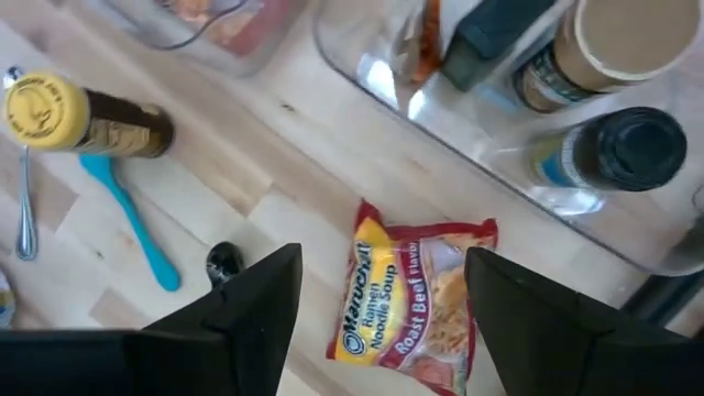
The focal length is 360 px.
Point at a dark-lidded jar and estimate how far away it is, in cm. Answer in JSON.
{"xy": [619, 152], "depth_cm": 18.5}
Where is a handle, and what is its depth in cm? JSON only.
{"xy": [165, 271], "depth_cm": 32.9}
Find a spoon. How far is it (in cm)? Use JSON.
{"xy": [25, 246], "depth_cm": 35.1}
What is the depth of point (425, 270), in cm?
25.9
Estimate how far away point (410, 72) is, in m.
0.241
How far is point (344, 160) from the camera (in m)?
0.312
